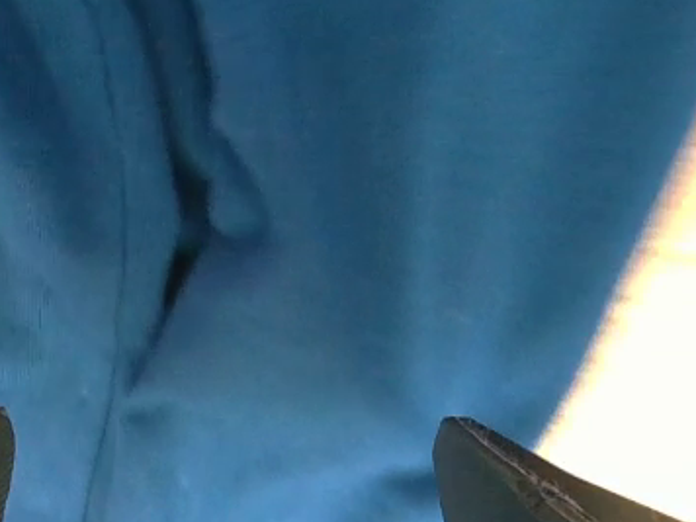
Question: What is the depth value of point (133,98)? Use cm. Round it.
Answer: 14

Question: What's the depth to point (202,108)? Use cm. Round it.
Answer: 14

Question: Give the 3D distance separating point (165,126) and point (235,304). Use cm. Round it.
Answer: 4

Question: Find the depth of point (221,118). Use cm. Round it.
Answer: 14

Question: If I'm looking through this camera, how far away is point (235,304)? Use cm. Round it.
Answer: 16

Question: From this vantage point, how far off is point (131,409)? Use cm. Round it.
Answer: 17

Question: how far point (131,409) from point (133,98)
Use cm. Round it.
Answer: 7

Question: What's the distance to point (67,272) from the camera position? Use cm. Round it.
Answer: 15

